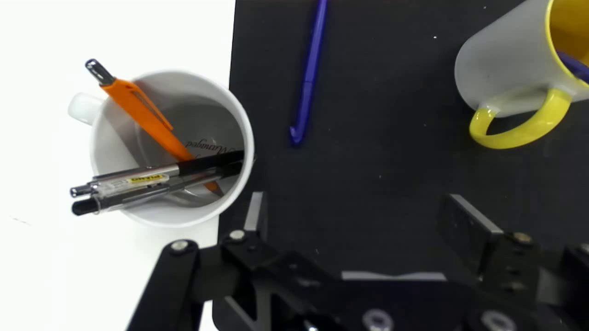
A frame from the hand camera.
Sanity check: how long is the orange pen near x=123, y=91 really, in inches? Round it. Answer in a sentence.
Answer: The longest visible dimension of the orange pen near x=123, y=91 is 3 inches.
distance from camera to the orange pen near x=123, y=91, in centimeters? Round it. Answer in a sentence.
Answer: The orange pen near x=123, y=91 is at a depth of 16 centimeters.
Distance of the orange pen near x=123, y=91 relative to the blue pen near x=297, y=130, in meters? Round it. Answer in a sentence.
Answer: The blue pen near x=297, y=130 and the orange pen near x=123, y=91 are 0.14 meters apart.
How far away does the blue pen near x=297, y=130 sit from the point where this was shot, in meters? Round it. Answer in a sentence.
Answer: The camera sees the blue pen near x=297, y=130 at a depth of 0.27 meters.
